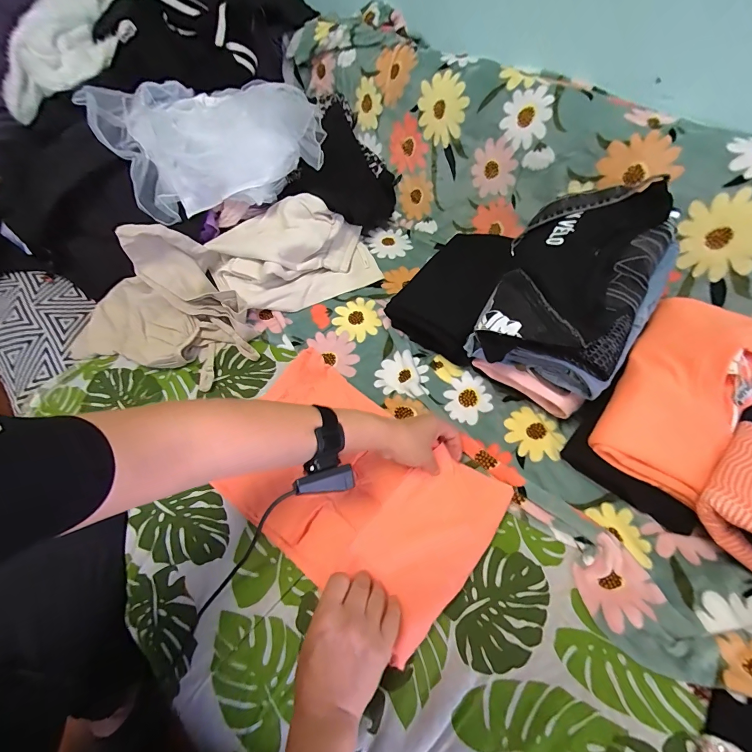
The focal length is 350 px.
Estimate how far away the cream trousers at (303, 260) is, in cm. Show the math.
Opposite edges: (224, 291), (355, 226)
True size: about 30.3 cm
Size in the image = sqrt((355 - 224)^2 + (291 - 226)^2) = 146 px
Distance from the camera = focal length * true size / size in the image = 350 * 30.3 / 146 = 72.6 cm
